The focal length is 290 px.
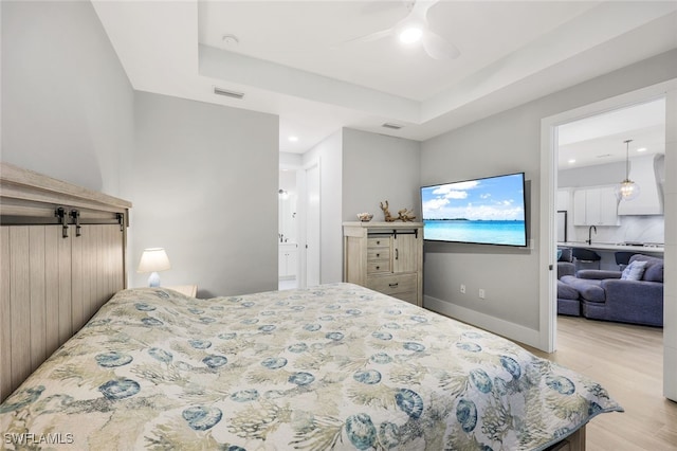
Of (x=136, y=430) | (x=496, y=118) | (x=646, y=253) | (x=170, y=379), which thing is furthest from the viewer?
(x=646, y=253)

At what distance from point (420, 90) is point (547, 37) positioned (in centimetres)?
123

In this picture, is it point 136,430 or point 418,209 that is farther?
point 418,209

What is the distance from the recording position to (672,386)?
2041mm

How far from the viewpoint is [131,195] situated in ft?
8.68

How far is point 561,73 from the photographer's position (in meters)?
2.42

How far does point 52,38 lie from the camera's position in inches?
48.2

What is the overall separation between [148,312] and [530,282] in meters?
3.34

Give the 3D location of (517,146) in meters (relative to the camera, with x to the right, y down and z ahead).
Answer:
(1.94, -0.85, 3.11)

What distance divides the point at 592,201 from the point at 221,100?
7.88 m

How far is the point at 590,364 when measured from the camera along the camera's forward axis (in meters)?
2.60

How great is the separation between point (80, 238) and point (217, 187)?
189 cm

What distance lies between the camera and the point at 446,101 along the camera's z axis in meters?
3.25

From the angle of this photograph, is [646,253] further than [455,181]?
Yes

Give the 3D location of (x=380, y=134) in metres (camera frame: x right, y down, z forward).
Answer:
(0.59, -1.28, 4.08)

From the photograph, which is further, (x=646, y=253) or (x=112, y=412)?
(x=646, y=253)

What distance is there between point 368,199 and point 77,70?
3.10 metres

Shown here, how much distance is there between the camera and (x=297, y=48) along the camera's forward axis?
2504mm

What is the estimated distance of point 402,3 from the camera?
1994 mm

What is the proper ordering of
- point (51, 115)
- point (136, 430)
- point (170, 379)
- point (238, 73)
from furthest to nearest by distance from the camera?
point (238, 73) > point (51, 115) > point (170, 379) > point (136, 430)

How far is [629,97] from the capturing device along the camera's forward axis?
2.27 m

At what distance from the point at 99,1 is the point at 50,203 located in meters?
1.41

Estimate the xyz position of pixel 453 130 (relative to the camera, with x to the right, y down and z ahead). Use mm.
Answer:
(1540, -1270, 3867)
